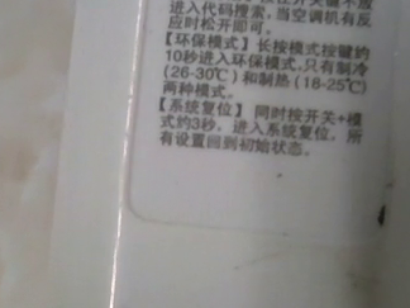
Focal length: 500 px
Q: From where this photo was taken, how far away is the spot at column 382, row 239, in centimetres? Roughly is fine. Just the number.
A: 6
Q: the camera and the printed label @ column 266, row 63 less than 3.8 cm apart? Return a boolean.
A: false
